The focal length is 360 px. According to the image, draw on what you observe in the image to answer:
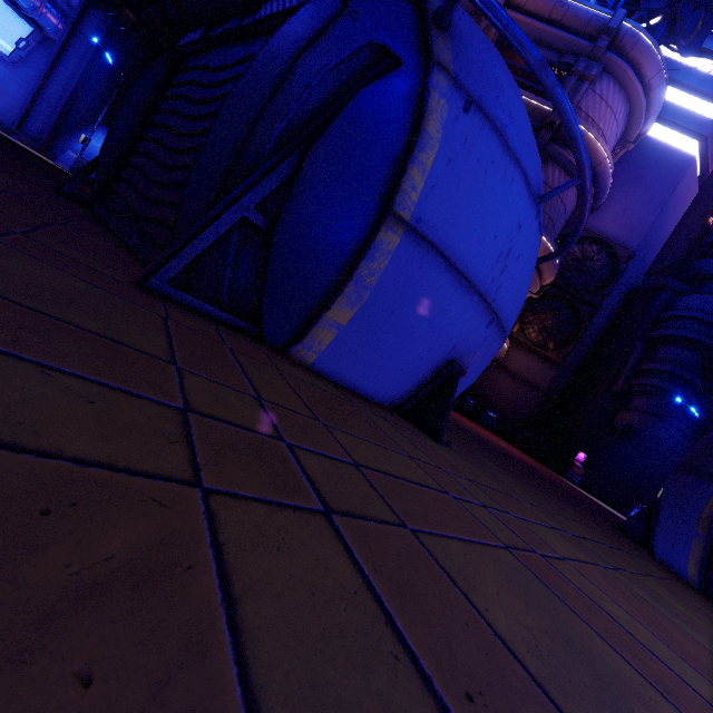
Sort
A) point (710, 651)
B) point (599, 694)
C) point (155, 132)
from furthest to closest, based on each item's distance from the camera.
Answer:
point (155, 132) → point (710, 651) → point (599, 694)

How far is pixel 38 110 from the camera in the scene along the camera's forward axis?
19.9m

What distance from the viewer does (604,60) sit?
52.5ft

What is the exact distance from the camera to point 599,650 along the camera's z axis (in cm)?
143

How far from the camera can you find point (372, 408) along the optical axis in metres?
3.84

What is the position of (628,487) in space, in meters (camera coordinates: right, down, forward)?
(15.48, 7.44, 20.27)

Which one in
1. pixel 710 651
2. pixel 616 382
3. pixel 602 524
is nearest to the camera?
pixel 710 651

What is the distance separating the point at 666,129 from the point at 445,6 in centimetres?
3068

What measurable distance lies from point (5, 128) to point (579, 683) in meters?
28.1

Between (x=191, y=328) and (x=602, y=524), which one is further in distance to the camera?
(x=602, y=524)

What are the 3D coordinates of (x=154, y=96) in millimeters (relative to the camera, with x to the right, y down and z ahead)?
(-3363, -4327, 5930)

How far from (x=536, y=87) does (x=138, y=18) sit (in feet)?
64.0

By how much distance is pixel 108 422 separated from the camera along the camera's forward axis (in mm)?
967

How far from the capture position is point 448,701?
2.47 ft

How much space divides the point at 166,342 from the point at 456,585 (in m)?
1.73

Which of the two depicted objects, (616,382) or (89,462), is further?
(616,382)

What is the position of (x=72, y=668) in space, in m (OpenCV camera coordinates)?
(-0.36, 0.40, 0.45)

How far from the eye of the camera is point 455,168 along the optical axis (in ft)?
11.4

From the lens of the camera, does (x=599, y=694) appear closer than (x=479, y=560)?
Yes

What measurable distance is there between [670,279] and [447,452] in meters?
25.2

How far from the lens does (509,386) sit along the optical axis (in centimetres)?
2402

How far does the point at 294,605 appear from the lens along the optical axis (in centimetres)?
75

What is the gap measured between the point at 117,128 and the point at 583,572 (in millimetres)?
8246
